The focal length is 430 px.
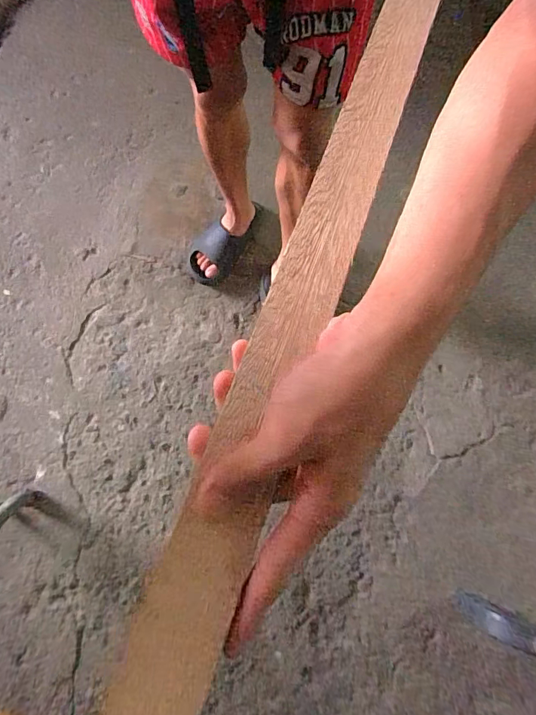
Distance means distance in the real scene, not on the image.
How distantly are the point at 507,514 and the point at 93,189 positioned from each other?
129.1cm

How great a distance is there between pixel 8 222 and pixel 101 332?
429 mm

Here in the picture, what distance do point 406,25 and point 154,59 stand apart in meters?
1.274

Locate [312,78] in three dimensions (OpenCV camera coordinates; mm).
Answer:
(56, -367, 500)

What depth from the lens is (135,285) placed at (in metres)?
1.055

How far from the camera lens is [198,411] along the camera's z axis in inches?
40.30

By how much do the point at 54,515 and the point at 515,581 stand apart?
946 millimetres

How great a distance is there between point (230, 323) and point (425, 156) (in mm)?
848

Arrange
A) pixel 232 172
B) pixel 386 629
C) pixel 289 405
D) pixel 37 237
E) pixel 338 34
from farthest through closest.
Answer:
pixel 37 237
pixel 386 629
pixel 232 172
pixel 338 34
pixel 289 405

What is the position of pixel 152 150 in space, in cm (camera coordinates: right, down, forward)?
(-34.3, -61.5, 114.3)

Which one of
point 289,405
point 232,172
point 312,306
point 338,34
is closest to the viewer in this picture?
point 289,405

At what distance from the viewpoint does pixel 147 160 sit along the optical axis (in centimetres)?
113.7

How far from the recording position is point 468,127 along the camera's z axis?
211mm

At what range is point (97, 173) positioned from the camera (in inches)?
44.66

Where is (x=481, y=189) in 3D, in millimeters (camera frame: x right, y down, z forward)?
(102, -84, 198)

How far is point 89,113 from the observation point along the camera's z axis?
117.9 centimetres

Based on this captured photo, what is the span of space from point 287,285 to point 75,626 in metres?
0.979

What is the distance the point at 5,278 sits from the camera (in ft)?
3.503

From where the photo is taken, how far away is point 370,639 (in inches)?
37.73

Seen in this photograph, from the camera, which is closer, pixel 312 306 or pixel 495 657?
pixel 312 306

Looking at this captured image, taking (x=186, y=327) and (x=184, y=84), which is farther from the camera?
(x=184, y=84)

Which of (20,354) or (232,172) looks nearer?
(232,172)

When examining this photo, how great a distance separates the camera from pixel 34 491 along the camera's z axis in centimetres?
98.9
